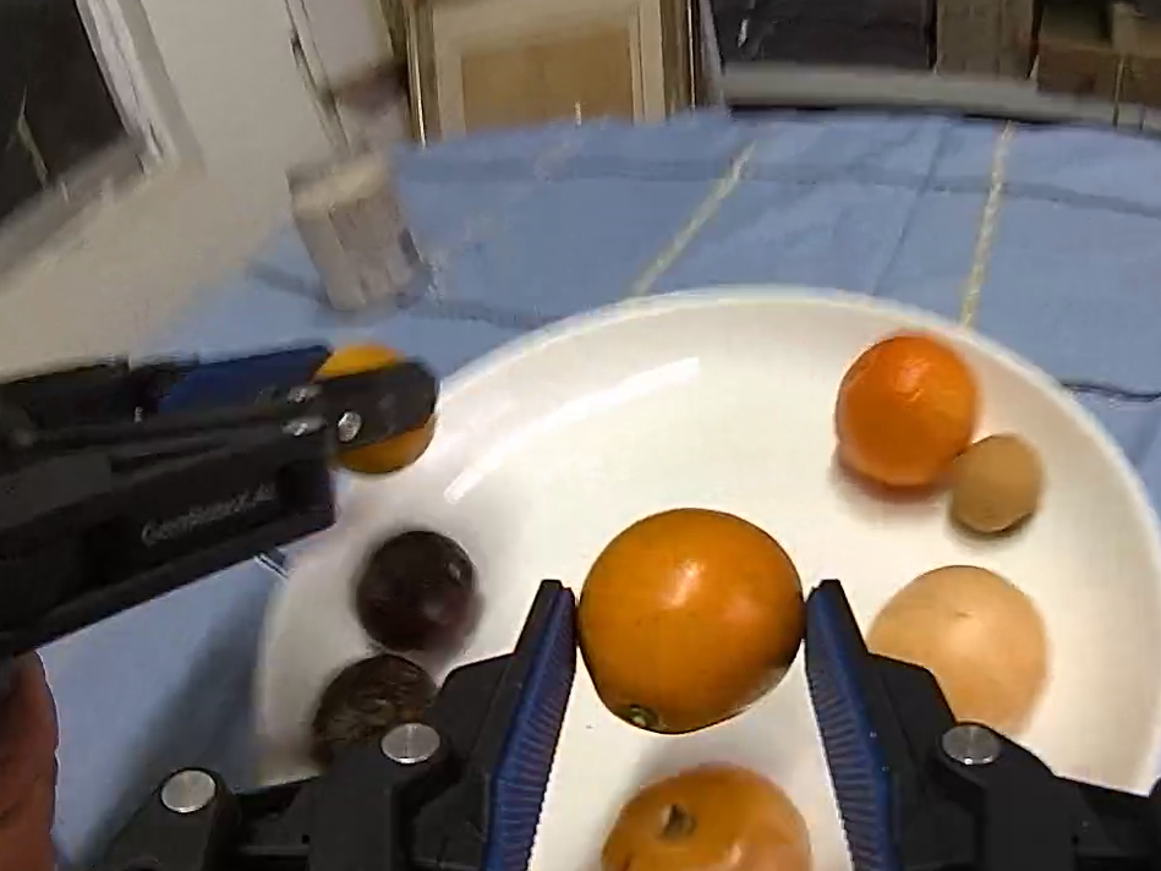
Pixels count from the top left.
(1) How far away does the plate at pixel (620,414) sit from the point where this was shot? In cm, please. Answer in a sentence.
Solution: It's roughly 28.2 cm from the lens.
(2) How far away does the orange fruit at pixel (905,409) sit from the point where this was shot? In cm, please. Answer in a sentence.
Solution: It's roughly 21.4 cm from the lens.
(3) How broad is the orange fruit at pixel (905,409)? In cm, please. Tell me briefly.
Solution: 4.3 cm, roughly.
